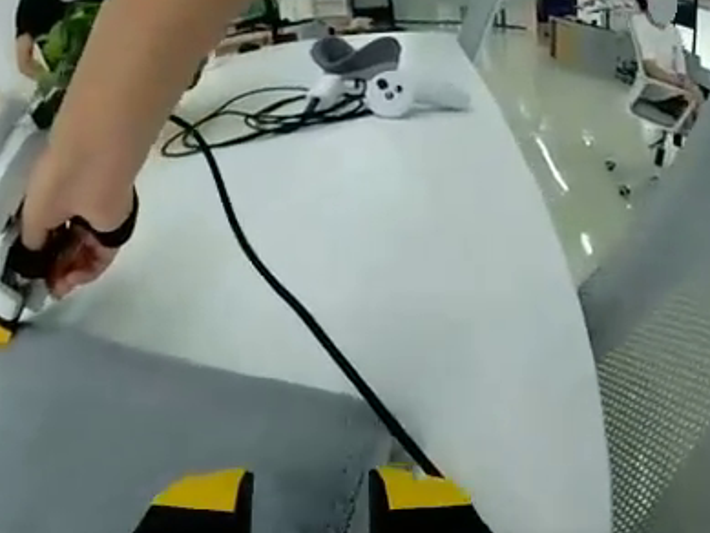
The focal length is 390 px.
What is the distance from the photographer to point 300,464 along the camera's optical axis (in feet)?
0.49

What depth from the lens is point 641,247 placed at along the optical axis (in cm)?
18.2

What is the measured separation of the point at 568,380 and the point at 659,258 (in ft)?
0.30

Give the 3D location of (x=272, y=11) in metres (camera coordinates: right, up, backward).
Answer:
(-0.371, 1.249, -1.560)

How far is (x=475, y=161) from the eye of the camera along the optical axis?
36.2cm

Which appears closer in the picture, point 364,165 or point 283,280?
point 283,280

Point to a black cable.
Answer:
(323,340)

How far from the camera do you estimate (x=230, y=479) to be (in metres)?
0.09

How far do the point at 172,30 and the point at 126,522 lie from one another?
0.671ft

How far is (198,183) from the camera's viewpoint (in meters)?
0.38

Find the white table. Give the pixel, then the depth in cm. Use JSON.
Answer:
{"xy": [449, 254], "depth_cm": 25.4}

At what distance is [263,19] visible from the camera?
5.189 feet

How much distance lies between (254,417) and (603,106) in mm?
4148

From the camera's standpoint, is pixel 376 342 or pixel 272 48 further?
pixel 272 48

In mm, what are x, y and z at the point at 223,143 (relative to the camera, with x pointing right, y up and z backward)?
(-166, 161, -461)

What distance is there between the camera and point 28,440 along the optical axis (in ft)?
0.50

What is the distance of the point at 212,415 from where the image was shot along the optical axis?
171 mm

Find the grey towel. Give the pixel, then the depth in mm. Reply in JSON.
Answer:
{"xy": [121, 475], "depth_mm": 143}

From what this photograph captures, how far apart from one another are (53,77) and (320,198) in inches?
19.31

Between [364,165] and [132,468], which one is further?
[364,165]
